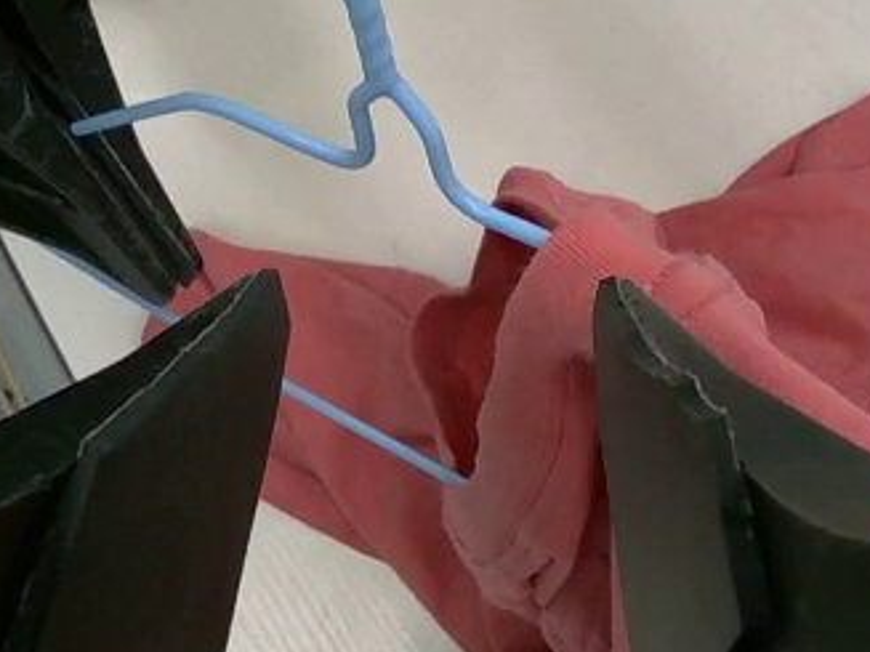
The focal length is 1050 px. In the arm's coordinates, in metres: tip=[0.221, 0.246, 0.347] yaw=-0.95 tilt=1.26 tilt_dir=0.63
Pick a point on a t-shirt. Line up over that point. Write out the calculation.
T-shirt: at (802, 296)
Spot straight below the gripper: (498, 486)
Offset right in the picture ≈ 0.133 m
Offset up in the picture ≈ 0.078 m
Picture right, in the arm's axes = (cos(yaw), sin(yaw)) = (cos(-0.95), sin(-0.95)) = (0.582, -0.813)
Picture up, in the arm's axes = (-sin(yaw), cos(yaw)) = (0.813, 0.582)
Move = offset right × picture right + offset up × picture up = 0.133 × (0.582, -0.813) + 0.078 × (0.813, 0.582) = (0.141, -0.063) m
New position = tip + move = (0.221, 0.246) + (0.141, -0.063) = (0.362, 0.183) m
Distance to move = √(0.141² + (-0.063)²) = 0.154 m
Lined up before the move (within 0.02 m)? 0.154 ≥ 0.02, so no
